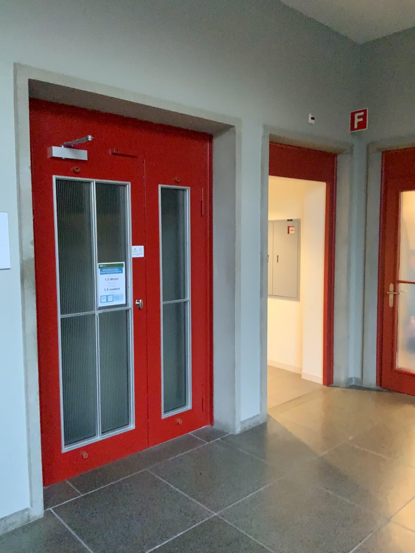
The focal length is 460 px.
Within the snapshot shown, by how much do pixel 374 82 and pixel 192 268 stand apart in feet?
8.93

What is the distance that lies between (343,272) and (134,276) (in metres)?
2.36

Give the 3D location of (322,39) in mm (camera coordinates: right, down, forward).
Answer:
(1063, -2133, 4242)

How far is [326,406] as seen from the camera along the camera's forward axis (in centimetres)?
417

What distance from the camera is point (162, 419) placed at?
3.52 m

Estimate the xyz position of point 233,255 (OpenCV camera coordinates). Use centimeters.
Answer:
(21, -12, 365)

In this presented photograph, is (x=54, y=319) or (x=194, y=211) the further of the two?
(x=194, y=211)

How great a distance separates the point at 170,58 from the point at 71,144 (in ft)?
2.93

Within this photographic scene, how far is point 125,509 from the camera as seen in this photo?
2.63 meters

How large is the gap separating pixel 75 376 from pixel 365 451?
2.11 meters

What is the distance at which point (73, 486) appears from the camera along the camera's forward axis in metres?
2.87

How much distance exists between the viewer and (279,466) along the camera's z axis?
310 cm

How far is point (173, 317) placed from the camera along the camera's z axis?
3590mm

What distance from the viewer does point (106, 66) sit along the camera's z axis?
8.96 feet

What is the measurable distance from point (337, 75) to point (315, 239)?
1.60 metres

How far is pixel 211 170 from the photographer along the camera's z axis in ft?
11.9

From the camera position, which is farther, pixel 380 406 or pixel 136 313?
pixel 380 406

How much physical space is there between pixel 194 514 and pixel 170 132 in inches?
100

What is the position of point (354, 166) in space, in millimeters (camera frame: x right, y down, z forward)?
(1463, -1031, 4559)

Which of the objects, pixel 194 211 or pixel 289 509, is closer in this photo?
pixel 289 509

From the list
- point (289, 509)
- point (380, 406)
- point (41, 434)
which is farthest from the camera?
point (380, 406)

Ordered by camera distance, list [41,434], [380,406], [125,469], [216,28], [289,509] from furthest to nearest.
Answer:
[380,406] > [216,28] > [125,469] > [41,434] > [289,509]

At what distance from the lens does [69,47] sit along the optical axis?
8.47 ft
